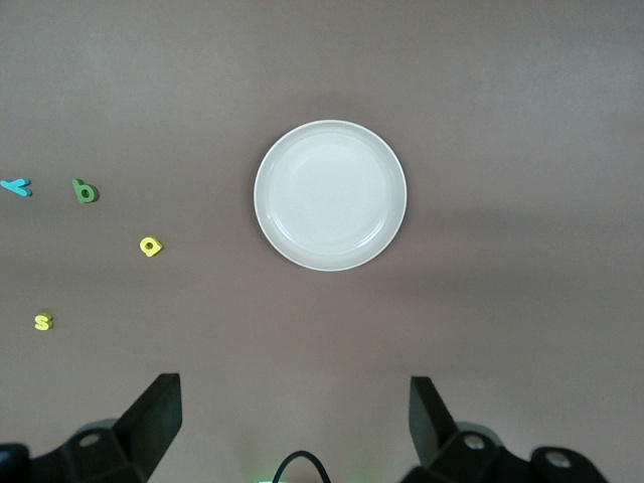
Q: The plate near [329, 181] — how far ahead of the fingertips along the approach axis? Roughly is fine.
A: 14 inches
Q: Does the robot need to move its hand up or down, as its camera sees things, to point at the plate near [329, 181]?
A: up
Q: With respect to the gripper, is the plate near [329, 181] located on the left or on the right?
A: right
